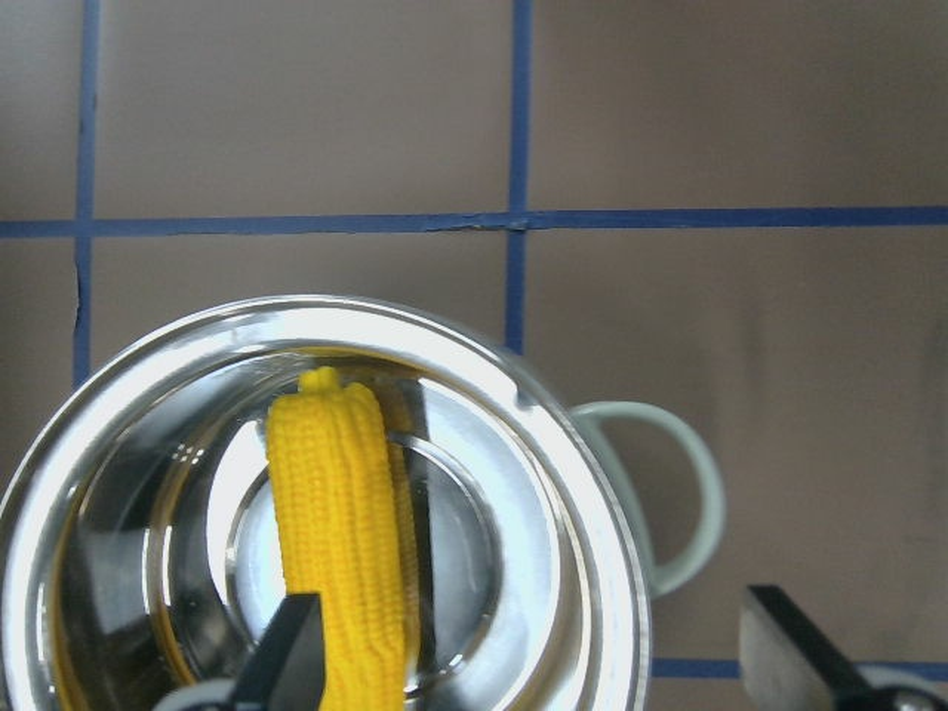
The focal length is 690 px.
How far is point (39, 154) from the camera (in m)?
0.39
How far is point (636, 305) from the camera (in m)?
0.36
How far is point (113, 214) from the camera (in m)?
0.38
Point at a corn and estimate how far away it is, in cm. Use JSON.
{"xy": [336, 495], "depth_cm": 28.1}
